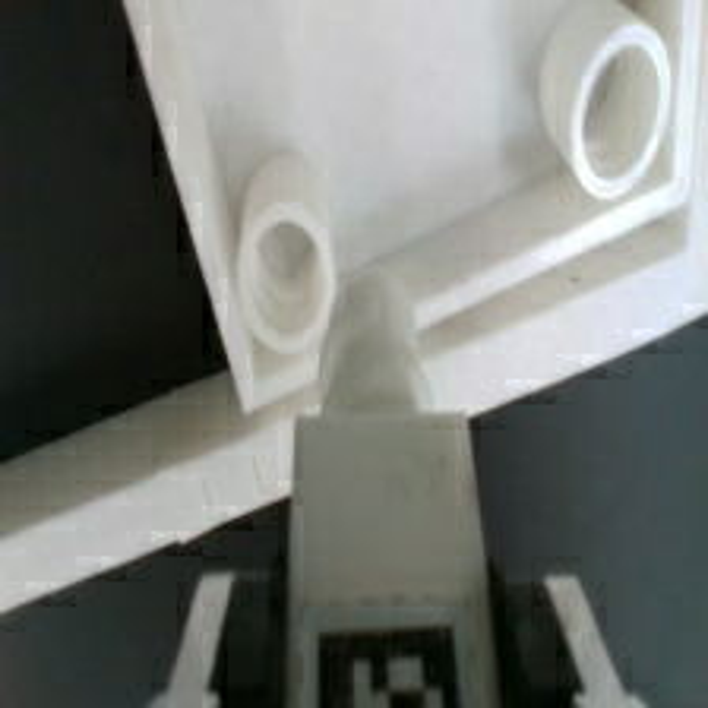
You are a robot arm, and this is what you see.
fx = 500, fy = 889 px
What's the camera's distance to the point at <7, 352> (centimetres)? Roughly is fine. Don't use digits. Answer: twenty centimetres
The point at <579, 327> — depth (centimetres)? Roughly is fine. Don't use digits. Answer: nineteen centimetres
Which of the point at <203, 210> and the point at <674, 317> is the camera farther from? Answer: the point at <674, 317>
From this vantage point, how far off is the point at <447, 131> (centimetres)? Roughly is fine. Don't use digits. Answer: nineteen centimetres
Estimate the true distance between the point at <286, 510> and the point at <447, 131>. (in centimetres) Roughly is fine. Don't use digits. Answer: thirteen centimetres
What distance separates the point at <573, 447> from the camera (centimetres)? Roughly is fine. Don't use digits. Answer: twenty-five centimetres
